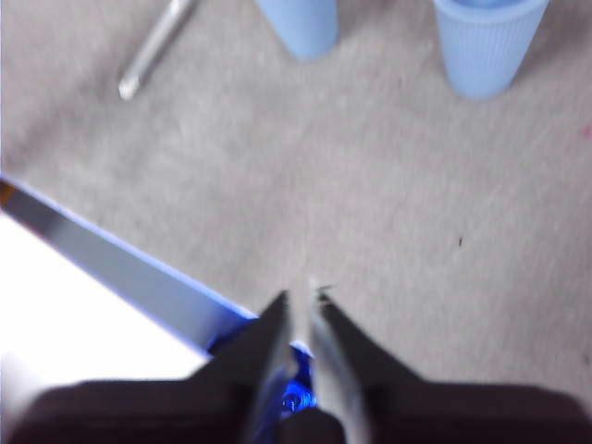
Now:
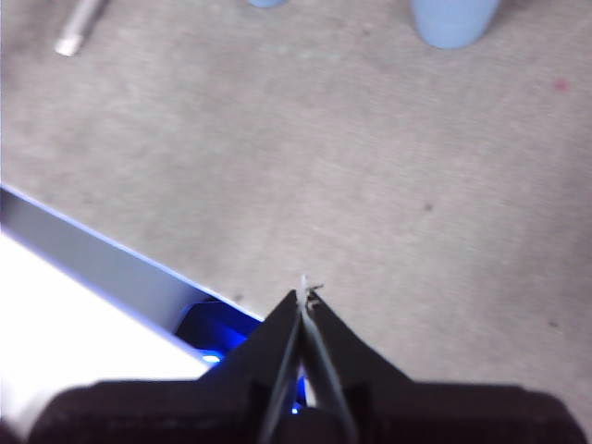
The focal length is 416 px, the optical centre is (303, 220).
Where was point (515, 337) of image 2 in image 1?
[548, 370]
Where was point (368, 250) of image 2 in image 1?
[401, 280]
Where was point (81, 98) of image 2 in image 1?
[137, 133]
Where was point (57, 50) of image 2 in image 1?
[118, 91]
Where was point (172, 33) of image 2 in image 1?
[223, 79]
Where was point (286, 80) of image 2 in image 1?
[325, 122]
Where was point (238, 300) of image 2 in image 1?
hidden
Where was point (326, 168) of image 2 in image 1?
[361, 202]
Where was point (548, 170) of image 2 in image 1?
[577, 210]
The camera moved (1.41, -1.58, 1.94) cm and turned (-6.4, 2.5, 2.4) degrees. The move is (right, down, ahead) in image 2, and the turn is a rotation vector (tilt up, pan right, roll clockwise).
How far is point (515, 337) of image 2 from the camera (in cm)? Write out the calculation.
Match in image 1: (548, 370)
Lens distortion: small
With the camera's turn undone = (548, 370) rotated by (6.4, -2.5, -2.4) degrees = (522, 307)
Shift in y = 307 − 337 = -30 px
Pixels from centre = 307 − 220 = 87 px
Depth = (focal length × move down − pixels from centre × move ahead) ÷ shift = (416 × (-1.58) − 87 × 1.94) ÷ (-30) = (-657.28 − 168.78) ÷ (-30) = -826.06 ÷ (-30) = 27.5 cm
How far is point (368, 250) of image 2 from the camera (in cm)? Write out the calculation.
Match in image 1: (401, 280)
Lens distortion: small
With the camera's turn undone = (401, 280) rotated by (6.4, -2.5, -2.4) degrees = (383, 229)
Shift in y = 229 − 250 = -21 px
Pixels from centre = 229 − 220 = 9 px
Depth = (focal length × move down − pixels from centre × move ahead) ÷ shift = (416 × (-1.58) − 9 × 1.94) ÷ (-21) = (-657.28 − 17.46) ÷ (-21) = -674.74 ÷ (-21) = 32.1 cm
